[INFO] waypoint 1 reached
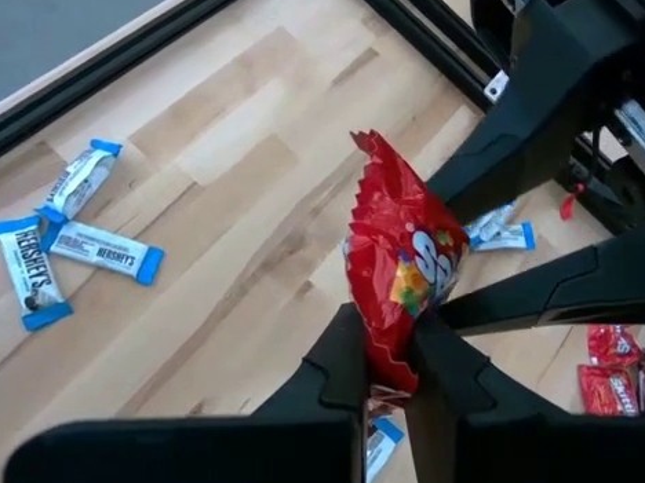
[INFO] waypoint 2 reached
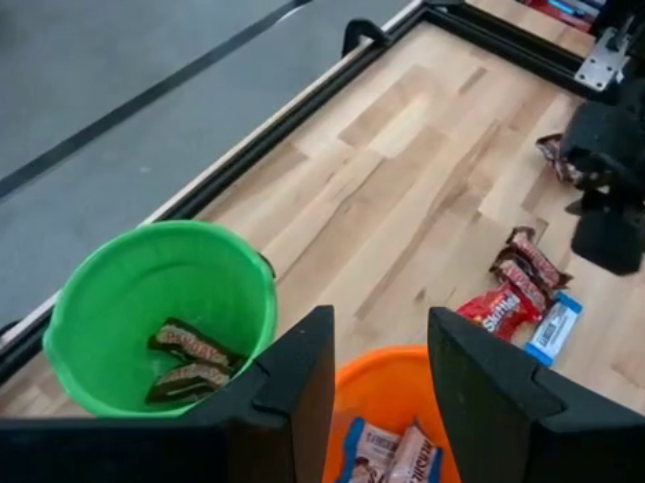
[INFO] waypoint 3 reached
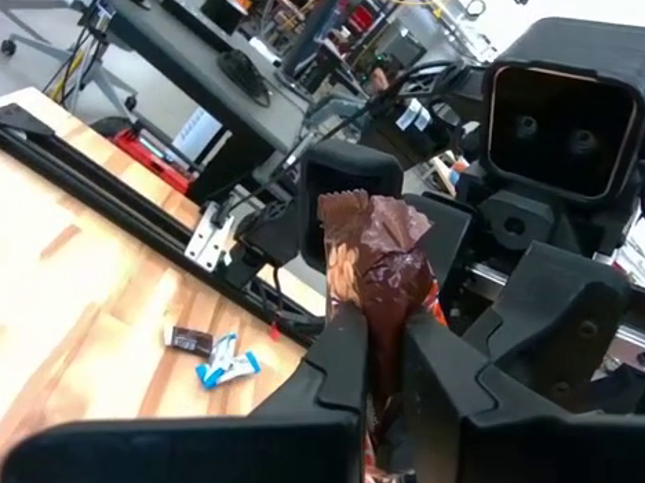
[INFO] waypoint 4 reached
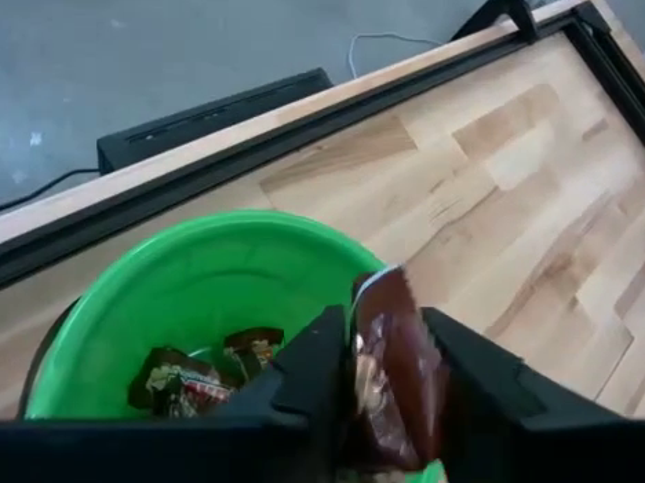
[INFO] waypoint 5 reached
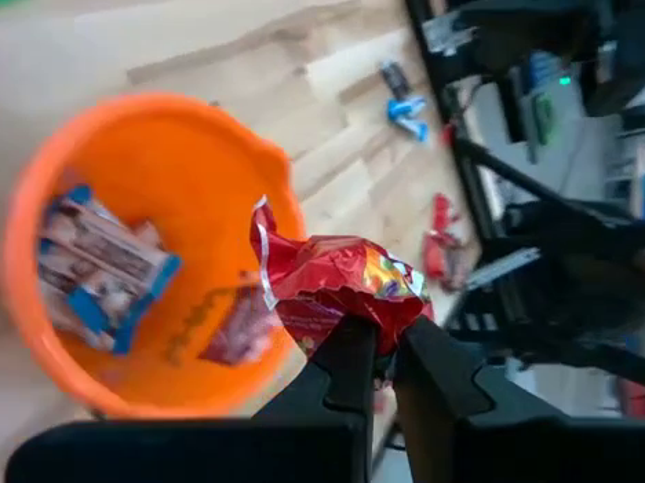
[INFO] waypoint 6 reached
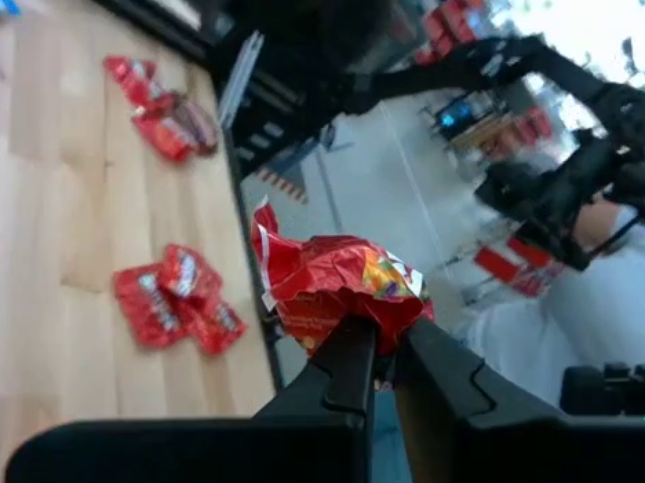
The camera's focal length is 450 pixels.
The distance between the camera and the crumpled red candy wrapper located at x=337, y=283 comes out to 9.9 cm.
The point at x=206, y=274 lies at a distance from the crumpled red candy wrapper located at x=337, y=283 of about 42.4 cm.
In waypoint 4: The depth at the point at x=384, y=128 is 43.7 cm.
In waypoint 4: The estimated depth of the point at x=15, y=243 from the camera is 27.3 cm.
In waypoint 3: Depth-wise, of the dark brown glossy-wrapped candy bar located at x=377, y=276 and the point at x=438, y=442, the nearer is the point at x=438, y=442.
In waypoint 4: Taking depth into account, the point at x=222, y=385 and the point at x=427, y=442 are 21.4 cm apart.
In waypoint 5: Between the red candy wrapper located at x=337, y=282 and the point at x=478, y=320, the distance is 95.1 cm.
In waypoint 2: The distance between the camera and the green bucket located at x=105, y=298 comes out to 38.6 cm.
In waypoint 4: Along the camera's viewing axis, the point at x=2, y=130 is 110.7 cm out.
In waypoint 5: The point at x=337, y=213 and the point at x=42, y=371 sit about 34.6 cm from each other.
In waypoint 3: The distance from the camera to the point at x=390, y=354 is 9.9 cm.
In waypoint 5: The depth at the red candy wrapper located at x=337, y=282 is 9.9 cm.
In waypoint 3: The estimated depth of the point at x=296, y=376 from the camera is 7.0 cm.
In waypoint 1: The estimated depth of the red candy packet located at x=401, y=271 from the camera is 9.3 cm.
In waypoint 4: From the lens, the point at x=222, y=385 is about 27.0 cm away.
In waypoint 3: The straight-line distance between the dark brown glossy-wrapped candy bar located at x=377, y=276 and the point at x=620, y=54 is 9.5 cm.
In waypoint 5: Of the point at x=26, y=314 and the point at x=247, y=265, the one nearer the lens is the point at x=26, y=314.
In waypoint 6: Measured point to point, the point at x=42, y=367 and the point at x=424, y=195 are 465.6 cm apart.
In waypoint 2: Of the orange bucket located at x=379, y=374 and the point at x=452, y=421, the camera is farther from the orange bucket located at x=379, y=374.
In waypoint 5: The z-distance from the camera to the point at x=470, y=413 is 5.8 cm.
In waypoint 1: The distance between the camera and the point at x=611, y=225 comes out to 55.5 cm.
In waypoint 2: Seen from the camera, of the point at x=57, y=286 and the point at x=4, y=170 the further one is the point at x=4, y=170.
